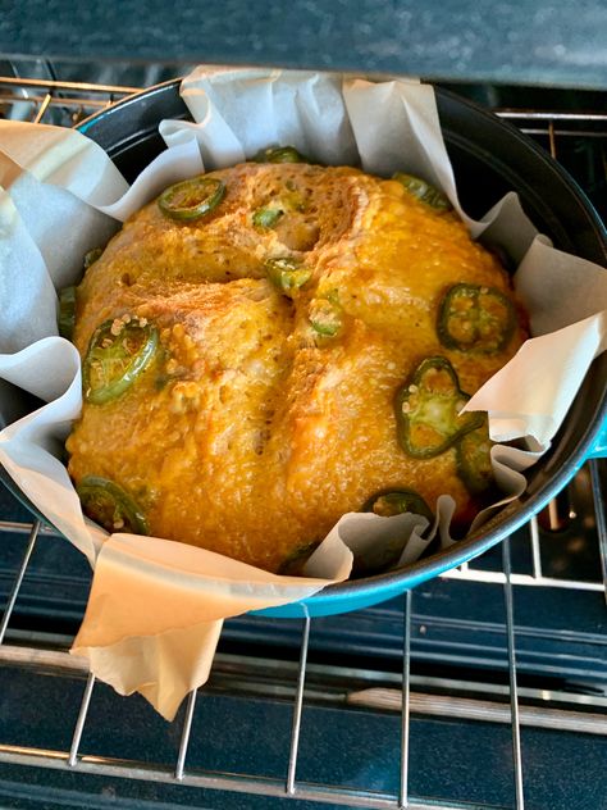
> What would you say the width of the jalapeño slice at (x=432, y=410) is? Give it in m. Tell me briefly.
About 0.037 meters.
> The orange cheese crust at (x=267, y=367) width? Give it in m. Answer in a sentence.
I'd put it at 0.196 meters.
> i need the depth for the jalapeño slice at (x=432, y=410)
Give it in m. Tell me briefly.
Roughly 0.557 meters.
